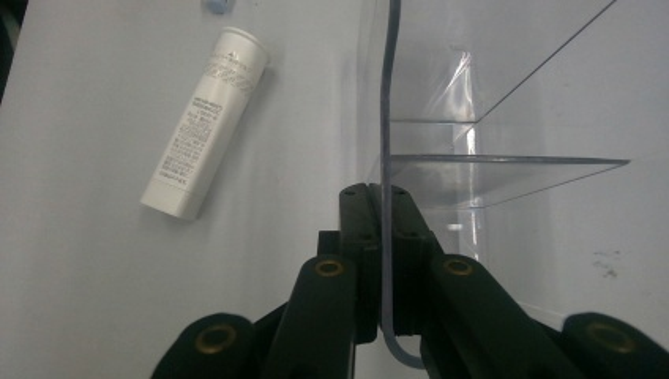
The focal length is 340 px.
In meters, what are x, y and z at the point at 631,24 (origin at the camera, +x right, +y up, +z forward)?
(0.177, 0.098, 0.202)

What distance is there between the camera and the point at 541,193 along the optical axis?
0.18 m

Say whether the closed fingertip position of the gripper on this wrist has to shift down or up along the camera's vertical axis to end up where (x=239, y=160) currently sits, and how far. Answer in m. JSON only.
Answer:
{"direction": "up", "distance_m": 0.023}

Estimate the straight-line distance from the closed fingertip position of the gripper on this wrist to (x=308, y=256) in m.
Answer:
0.06

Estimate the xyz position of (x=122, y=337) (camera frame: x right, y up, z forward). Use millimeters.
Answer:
(-95, -66, 153)

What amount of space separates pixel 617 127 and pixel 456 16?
10.9 centimetres

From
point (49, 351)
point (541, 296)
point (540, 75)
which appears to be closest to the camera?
point (49, 351)

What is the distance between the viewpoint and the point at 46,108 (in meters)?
0.17

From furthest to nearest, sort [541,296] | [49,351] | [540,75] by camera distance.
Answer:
[540,75] → [541,296] → [49,351]

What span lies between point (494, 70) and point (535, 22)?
1.65 inches

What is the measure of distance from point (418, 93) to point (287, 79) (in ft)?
0.23

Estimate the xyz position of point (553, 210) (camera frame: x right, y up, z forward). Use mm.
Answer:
(116, -11, 179)

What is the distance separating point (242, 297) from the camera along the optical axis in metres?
0.16

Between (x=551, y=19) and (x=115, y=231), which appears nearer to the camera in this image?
(x=115, y=231)

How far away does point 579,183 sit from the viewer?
183 millimetres

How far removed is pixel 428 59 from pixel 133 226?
175 mm

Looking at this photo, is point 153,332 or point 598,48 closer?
point 153,332

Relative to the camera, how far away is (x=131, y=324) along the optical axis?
154 mm

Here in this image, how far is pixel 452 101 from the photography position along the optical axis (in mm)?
186

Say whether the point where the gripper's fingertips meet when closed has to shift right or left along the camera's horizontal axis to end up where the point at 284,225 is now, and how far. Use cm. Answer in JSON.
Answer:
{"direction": "left", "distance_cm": 3.3}

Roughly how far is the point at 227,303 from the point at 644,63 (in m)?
0.27

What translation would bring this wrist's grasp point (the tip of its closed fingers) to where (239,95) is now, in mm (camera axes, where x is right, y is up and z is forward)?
(-52, 52, 45)

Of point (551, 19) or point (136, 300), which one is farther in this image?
point (551, 19)

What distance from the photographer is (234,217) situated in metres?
0.17

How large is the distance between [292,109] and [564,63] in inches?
6.18

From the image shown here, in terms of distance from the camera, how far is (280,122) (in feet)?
0.58

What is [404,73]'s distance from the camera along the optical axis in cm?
18.7
